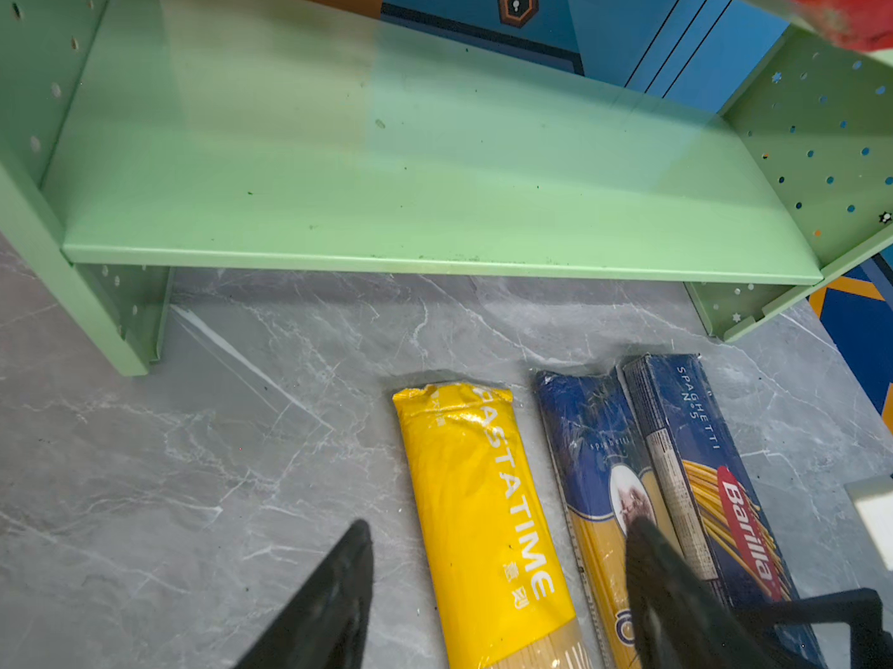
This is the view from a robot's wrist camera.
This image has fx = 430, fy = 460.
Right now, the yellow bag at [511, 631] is 18.4 centimeters from the gripper tips.
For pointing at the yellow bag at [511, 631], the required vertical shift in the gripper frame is down.
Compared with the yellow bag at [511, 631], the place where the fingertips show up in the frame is higher.
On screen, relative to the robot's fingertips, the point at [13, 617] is lower.
